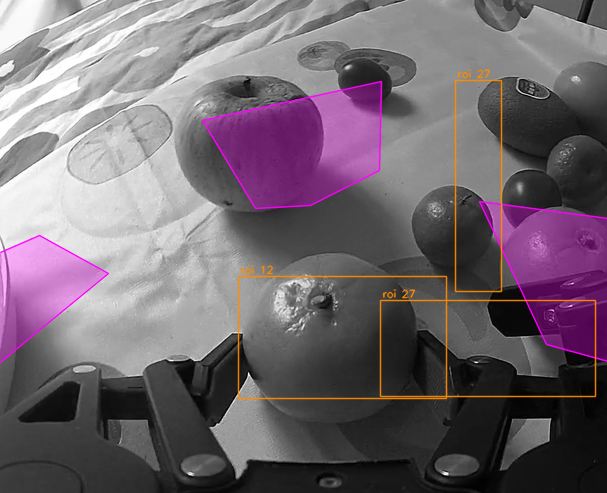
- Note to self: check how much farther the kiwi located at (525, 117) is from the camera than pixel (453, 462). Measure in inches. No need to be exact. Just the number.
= 6
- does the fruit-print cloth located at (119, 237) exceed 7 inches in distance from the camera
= yes
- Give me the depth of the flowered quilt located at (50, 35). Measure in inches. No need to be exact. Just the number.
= 34
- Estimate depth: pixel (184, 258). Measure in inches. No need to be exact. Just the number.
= 8
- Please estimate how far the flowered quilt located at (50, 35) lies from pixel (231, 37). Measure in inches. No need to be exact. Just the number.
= 22
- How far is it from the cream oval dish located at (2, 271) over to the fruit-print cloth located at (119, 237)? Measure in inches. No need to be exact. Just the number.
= 3
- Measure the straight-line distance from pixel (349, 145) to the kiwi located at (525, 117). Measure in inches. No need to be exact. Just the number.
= 4
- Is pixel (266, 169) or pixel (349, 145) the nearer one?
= pixel (266, 169)
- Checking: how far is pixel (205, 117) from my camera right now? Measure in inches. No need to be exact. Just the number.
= 7
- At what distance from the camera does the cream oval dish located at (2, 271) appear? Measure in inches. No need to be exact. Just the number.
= 7
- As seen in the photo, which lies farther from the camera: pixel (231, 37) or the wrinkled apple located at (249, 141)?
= pixel (231, 37)
